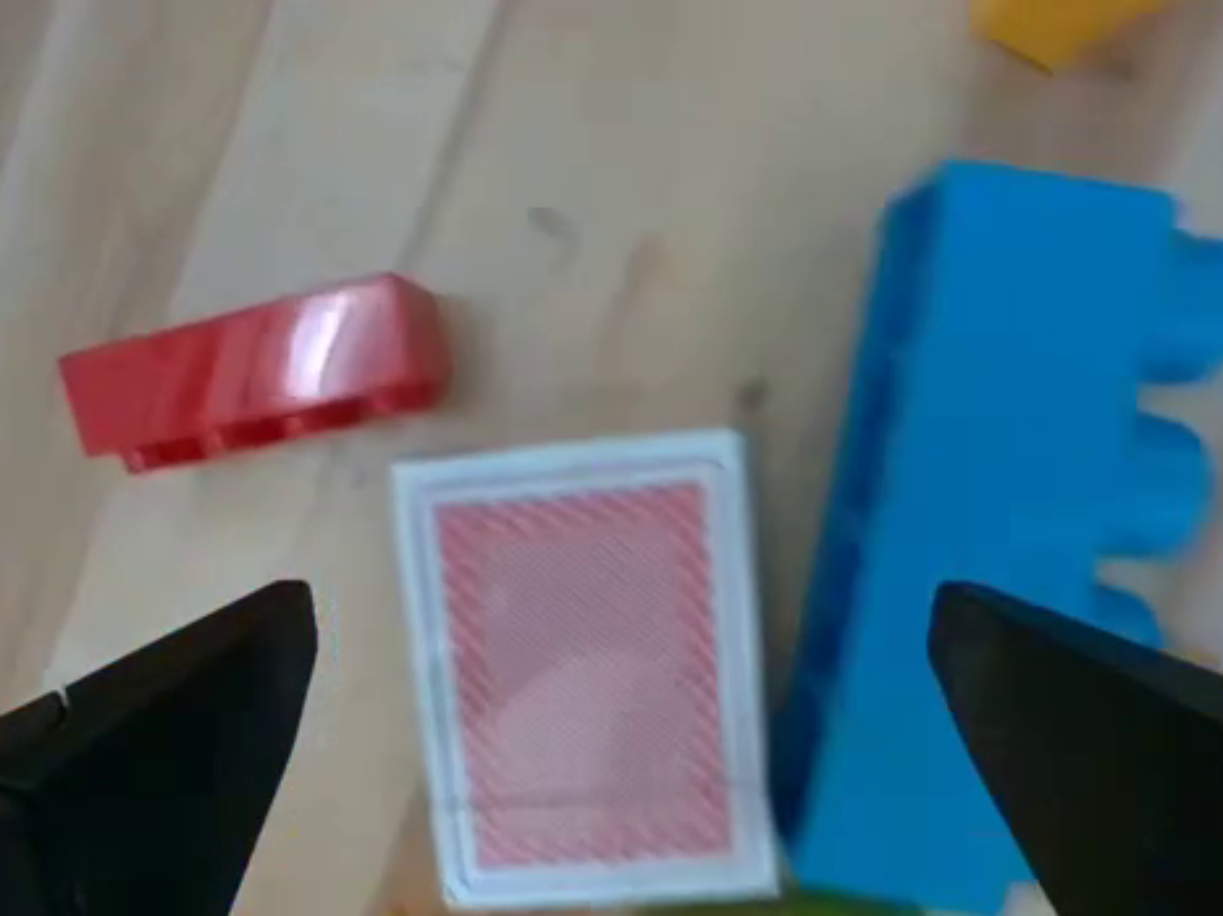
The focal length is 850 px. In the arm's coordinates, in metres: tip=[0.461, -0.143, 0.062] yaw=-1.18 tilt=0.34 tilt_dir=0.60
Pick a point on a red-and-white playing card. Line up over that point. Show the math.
Red-and-white playing card: pixel (583, 662)
Where the gripper would land: (628, 572)
Offset right in the picture: about -0.009 m
Offset up in the picture: about -0.018 m
Picture right, in the arm's axes = (cos(yaw), sin(yaw)) = (cos(-1.18), sin(-1.18)) = (0.381, -0.925)
Picture up, in the arm's axes = (-sin(yaw), cos(yaw)) = (0.925, 0.381)
Move = offset right * picture right + offset up * picture up = -0.009 * (0.381, -0.925) + (-0.018) * (0.925, 0.381) = (-0.020, 0.001) m
New position = tip + move = (0.461, -0.143) + (-0.020, 0.001) = (0.441, -0.142) m
Length of the move = sqrt((-0.020)^2 + 0.001^2) = 0.02002 m
Lined up to begin with (within 0.02 m)? 0.02002 >= 0.02, so no
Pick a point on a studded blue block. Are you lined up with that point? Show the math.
Studded blue block: pixel (1011, 497)
Where the gripper would land: (628, 572)
Offset right in the picture: about 0.067 m
Offset up in the picture: about 0.015 m
Picture right, in the arm's axes = (cos(yaw), sin(yaw)) = (cos(-1.18), sin(-1.18)) = (0.381, -0.925)
Picture up, in the arm's axes = (-sin(yaw), cos(yaw)) = (0.925, 0.381)
Move = offset right * picture right + offset up * picture up = 0.067 * (0.381, -0.925) + 0.015 * (0.925, 0.381) = (0.039, -0.056) m
New position = tip + move = (0.461, -0.143) + (0.039, -0.056) = (0.500, -0.199) m
Length of the move = sqrt(0.039^2 + (-0.056)^2) = 0.068 m
Lined up (within 0.02 m)? 0.068 >= 0.02, so no
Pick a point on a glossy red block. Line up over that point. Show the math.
Glossy red block: pixel (255, 374)
Where the gripper would land: (628, 572)
Offset right in the picture: about -0.067 m
Offset up in the picture: about 0.037 m
Picture right, in the arm's axes = (cos(yaw), sin(yaw)) = (cos(-1.18), sin(-1.18)) = (0.381, -0.925)
Picture up, in the arm's axes = (-sin(yaw), cos(yaw)) = (0.925, 0.381)
Move = offset right * picture right + offset up * picture up = -0.067 * (0.381, -0.925) + 0.037 * (0.925, 0.381) = (0.009, 0.076) m
New position = tip + move = (0.461, -0.143) + (0.009, 0.076) = (0.470, -0.067) m
Length of the move = sqrt(0.009^2 + 0.076^2) = 0.077 m
Lined up to begin with (within 0.02 m)? 0.077 >= 0.02, so no
